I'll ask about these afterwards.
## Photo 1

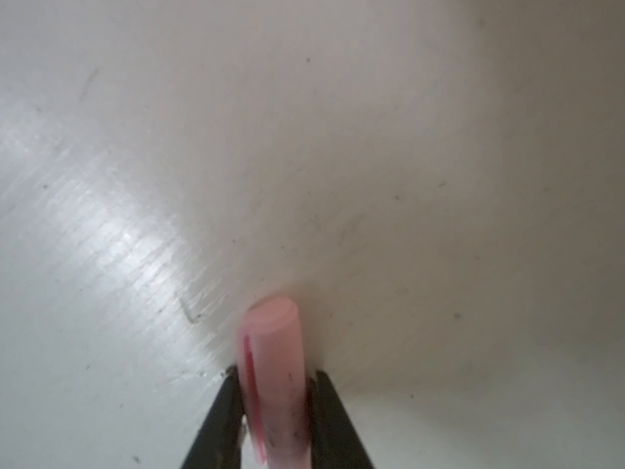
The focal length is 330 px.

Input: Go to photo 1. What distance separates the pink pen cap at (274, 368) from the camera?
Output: Around 0.084 m.
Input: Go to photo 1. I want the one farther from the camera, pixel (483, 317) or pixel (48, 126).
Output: Pixel (483, 317).
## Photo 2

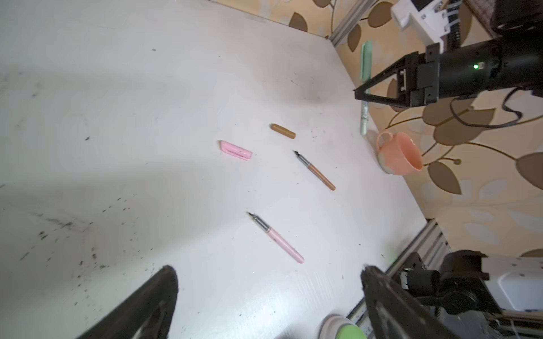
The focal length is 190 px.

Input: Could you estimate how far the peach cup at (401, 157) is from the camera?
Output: Around 0.506 m.
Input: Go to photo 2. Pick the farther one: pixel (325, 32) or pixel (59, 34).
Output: Pixel (325, 32).
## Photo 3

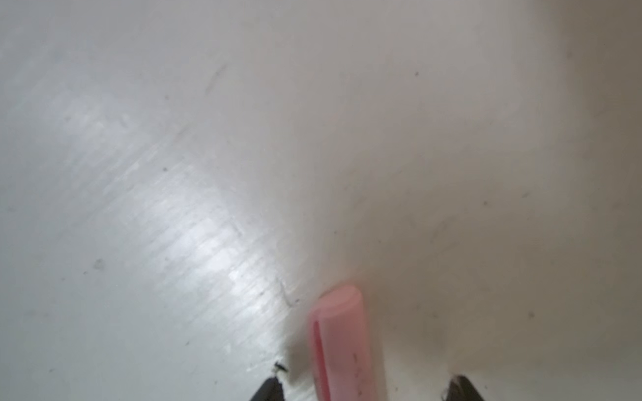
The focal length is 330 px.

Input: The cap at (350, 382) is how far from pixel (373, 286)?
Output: Around 0.027 m.
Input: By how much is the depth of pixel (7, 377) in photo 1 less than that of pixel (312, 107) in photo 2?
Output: 0.424 m.
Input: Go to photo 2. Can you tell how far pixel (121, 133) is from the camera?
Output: Around 0.261 m.
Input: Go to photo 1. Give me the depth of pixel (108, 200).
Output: Around 0.072 m.
